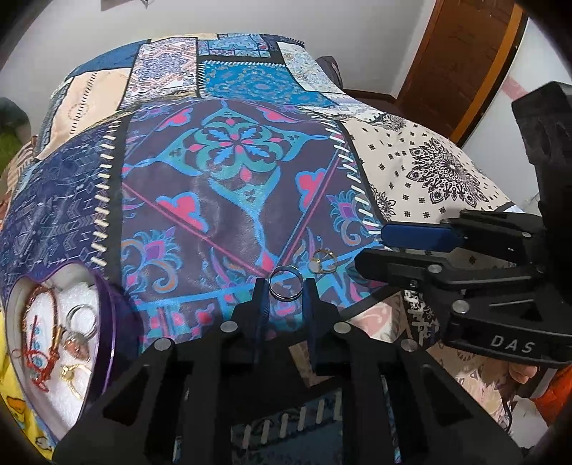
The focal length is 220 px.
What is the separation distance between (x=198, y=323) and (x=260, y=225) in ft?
0.23

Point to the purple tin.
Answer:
[107,322]

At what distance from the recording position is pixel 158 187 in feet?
0.42

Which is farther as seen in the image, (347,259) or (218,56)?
(218,56)

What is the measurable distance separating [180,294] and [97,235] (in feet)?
0.25

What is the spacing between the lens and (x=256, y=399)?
0.09m

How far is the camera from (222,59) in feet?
1.30

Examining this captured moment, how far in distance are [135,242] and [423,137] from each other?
0.980 ft

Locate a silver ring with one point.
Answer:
(286, 284)

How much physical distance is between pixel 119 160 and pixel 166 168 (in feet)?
0.16

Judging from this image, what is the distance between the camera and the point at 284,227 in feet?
0.47

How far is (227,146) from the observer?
0.488 feet

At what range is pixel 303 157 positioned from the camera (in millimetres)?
164

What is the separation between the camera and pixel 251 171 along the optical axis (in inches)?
5.78

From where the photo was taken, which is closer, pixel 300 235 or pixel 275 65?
pixel 300 235

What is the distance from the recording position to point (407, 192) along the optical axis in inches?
7.42

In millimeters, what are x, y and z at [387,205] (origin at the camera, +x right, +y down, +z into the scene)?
(90, -22, 181)

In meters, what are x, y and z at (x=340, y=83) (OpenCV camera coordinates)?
(0.355, -0.976, 1.192)

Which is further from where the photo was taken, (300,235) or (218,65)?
(218,65)
